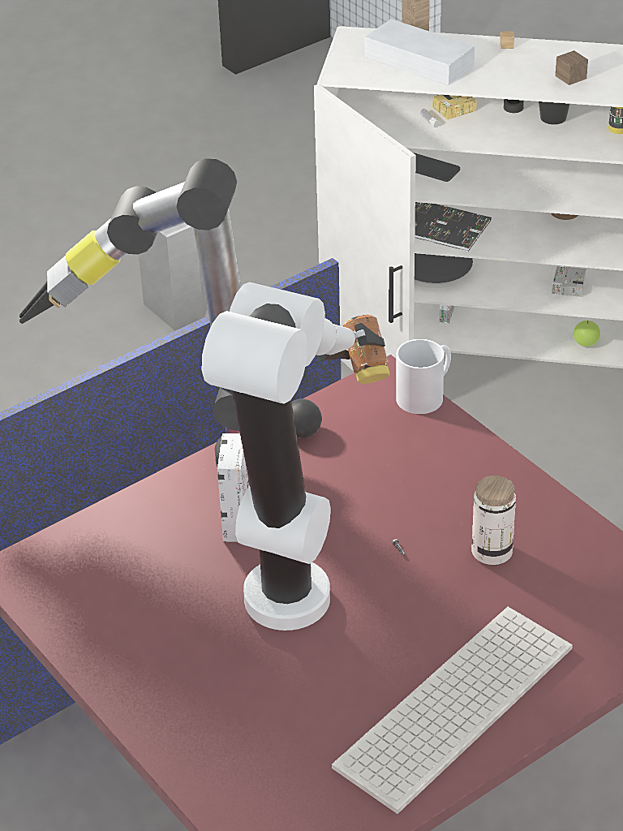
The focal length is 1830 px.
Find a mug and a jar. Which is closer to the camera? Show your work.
Mug: pixel (421, 375), depth ≈ 334.3 cm
Jar: pixel (493, 520), depth ≈ 302.1 cm
Comparison: 302.1 < 334.3
Answer: jar
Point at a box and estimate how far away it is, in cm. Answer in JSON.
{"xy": [231, 482], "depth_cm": 306.5}
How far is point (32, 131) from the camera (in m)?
5.507
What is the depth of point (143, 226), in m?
3.056
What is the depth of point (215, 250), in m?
2.985
